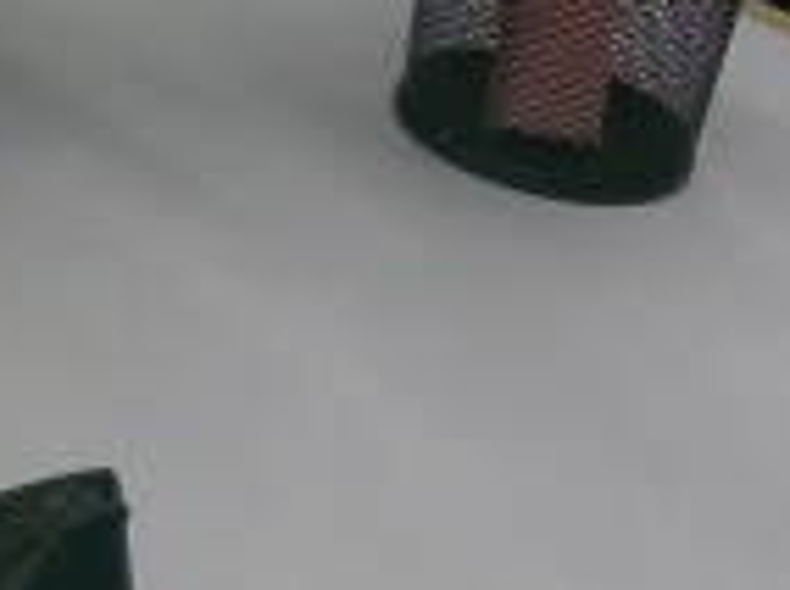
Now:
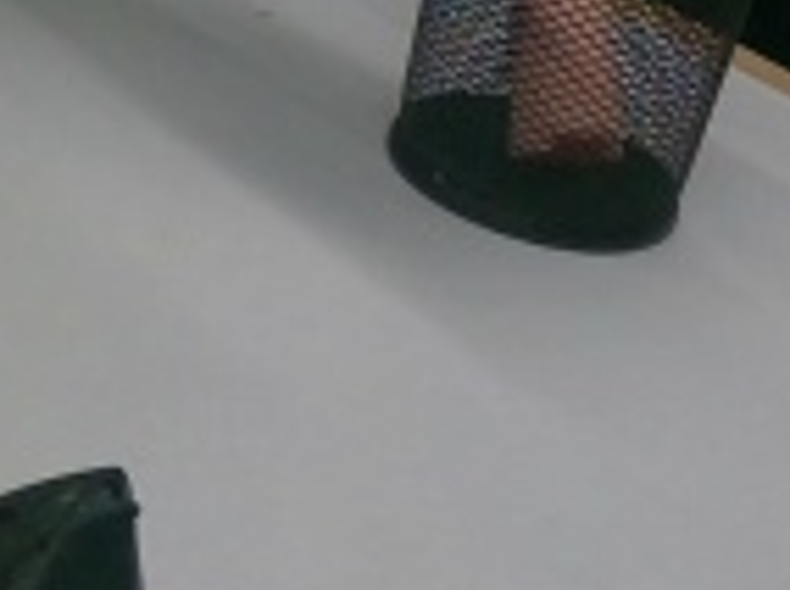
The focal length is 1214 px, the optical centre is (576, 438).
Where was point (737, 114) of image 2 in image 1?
[755, 65]
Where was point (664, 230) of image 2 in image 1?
[682, 182]
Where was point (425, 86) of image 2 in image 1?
[429, 41]
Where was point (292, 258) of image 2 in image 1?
[294, 223]
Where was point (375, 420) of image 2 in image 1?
[379, 384]
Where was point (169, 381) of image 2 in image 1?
[166, 349]
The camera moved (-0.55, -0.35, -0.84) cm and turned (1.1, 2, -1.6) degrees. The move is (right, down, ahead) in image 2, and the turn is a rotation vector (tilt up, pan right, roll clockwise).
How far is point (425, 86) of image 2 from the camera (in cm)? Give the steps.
In image 1: (429, 41)
Lens distortion: small
With the camera's turn undone = (429, 41) rotated by (-1.1, -2, 1.6) degrees = (398, 60)
Disparity in x = 398 - 425 = -27 px
Pixels from centre = 398 - 576 = -178 px
Depth = (focal length * move right - pixels from centre * move ahead) / disparity = (1214 * (-0.55) - (-178) * (-0.84)) / (-27) = (-667.7 - 149.52) / (-27) = -817.22 / (-27) = 30.3 cm
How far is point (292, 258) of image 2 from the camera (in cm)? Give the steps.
In image 1: (294, 223)
Lens distortion: small
With the camera's turn undone = (294, 223) rotated by (-1.1, -2, 1.6) degrees = (256, 237)
Disparity in x = 256 - 292 = -36 px
Pixels from centre = 256 - 576 = -320 px
Depth = (focal length * move right - pixels from centre * move ahead) / disparity = (1214 * (-0.55) - (-320) * (-0.84)) / (-36) = (-667.7 - 268.8) / (-36) = -936.5 / (-36) = 26.0 cm
